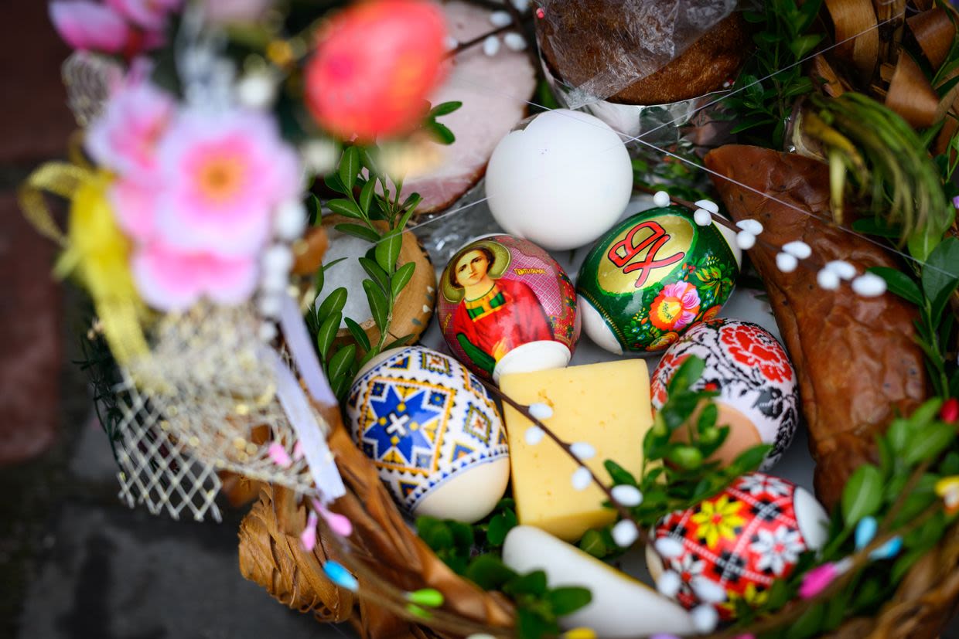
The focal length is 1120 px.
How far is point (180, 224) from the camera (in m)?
0.261
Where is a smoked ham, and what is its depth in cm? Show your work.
Location: (820, 320)
Edges: (759, 147), (875, 461)
Size in pixels = √((875 - 759)² + (461 - 147)²) = 335 px
True size ≈ 11.0 cm
Distance = focal length × true size / size in pixels = 1120 × 11.0 / 335 = 36.8 cm
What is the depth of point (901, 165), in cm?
32.8
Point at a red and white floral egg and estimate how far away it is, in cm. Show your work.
Location: (736, 542)
Edges: (654, 578), (821, 507)
Size in pixels = √((821 - 654)² + (578 - 507)²) = 181 px
True size ≈ 5.4 cm
Distance = focal length × true size / size in pixels = 1120 × 5.4 / 181 = 33.4 cm
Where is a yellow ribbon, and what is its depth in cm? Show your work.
Location: (90, 248)
Edges: (50, 162), (140, 354)
Size in pixels = √((140 - 50)² + (354 - 162)²) = 212 px
True size ≈ 5.2 cm
Distance = focal length × true size / size in pixels = 1120 × 5.2 / 212 = 27.5 cm
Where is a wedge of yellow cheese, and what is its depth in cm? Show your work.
Location: (576, 419)
Edges: (538, 526), (612, 361)
Size in pixels = √((612 - 538)² + (526 - 361)²) = 181 px
True size ≈ 6.0 cm
Distance = focal length × true size / size in pixels = 1120 × 6.0 / 181 = 37.1 cm
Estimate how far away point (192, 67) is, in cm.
26.5
